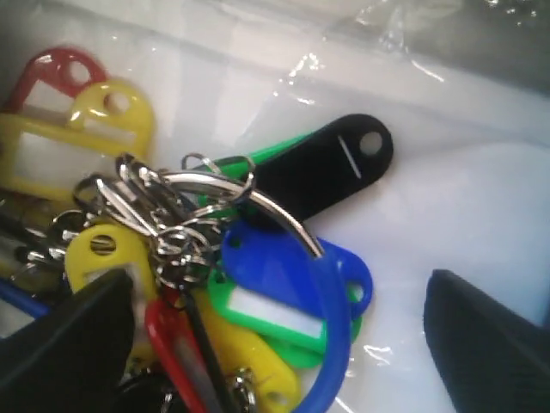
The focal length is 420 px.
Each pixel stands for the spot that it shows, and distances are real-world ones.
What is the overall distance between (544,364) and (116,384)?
95 mm

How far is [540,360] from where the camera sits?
74 mm

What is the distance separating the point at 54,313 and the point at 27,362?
0.061ft

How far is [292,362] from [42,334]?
77 mm

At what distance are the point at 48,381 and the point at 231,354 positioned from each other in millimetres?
62

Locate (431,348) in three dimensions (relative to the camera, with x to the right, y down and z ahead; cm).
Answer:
(4.2, 4.2, 11.2)

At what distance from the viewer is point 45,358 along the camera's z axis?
0.08 meters

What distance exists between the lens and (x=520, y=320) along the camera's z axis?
89mm

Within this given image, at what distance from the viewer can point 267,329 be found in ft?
0.42

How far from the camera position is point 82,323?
0.09 meters

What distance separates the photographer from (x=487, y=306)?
0.09 metres

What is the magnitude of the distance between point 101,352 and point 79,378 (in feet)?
0.03

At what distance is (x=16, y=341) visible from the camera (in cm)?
8.0

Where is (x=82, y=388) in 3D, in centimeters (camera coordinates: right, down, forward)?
(-4.1, 4.3, 9.2)

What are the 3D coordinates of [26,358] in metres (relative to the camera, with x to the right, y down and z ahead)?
(-0.043, 0.030, 0.074)

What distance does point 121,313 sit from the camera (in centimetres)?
10.9

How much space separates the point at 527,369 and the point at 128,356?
95 mm

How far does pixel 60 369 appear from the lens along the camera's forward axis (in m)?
0.08
